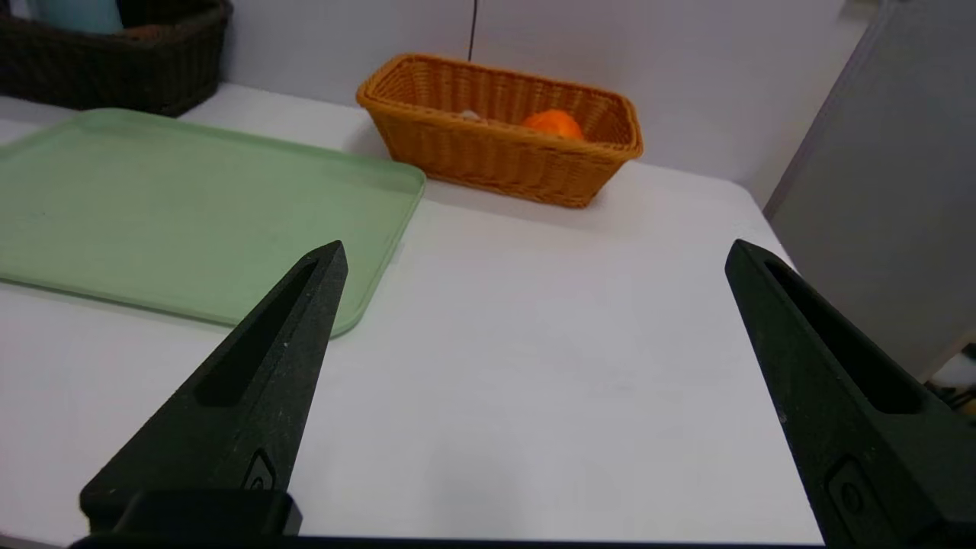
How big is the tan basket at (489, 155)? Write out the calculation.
True size ≈ 26.5 cm
Edge pixels: (359, 103), (633, 157)
Apparent size = √((633 - 359)² + (157 - 103)²) = 279 px
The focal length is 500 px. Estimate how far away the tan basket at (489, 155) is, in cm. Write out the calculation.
Depth = focal length · true size / apparent size = 500 · 26.5 / 279 = 47.5 cm
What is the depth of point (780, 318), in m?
0.09
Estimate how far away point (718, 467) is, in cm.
31.5
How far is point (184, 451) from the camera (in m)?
0.06
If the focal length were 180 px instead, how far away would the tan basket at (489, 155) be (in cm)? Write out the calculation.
Depth = focal length · true size / apparent size = 180 · 26.5 / 279 = 17.1 cm
